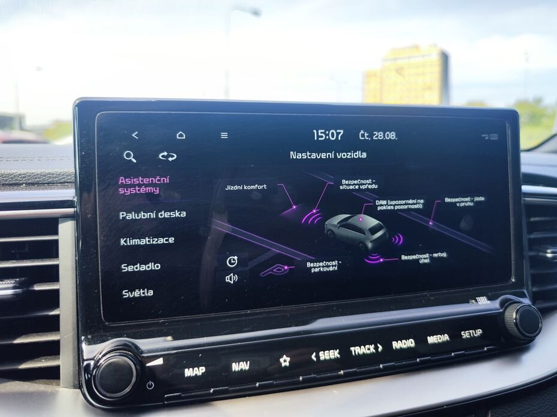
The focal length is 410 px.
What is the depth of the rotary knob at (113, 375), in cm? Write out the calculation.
Edges: (116, 350), (116, 400)
True size ≈ 2.3 cm
Size in the image = 400 - 350 = 50 px
Distance from the camera = focal length * true size / size in the image = 410 * 2.3 / 50 = 18.9 cm
